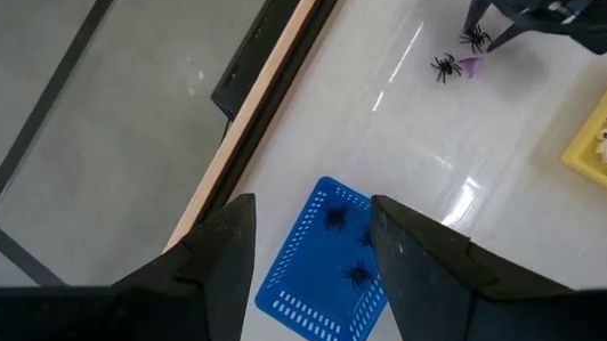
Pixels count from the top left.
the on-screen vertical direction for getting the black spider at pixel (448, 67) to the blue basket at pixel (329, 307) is down
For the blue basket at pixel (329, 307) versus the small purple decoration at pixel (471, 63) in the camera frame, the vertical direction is down.
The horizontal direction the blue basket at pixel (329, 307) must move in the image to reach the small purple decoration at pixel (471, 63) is right.
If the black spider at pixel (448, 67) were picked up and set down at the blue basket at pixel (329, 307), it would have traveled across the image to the left.
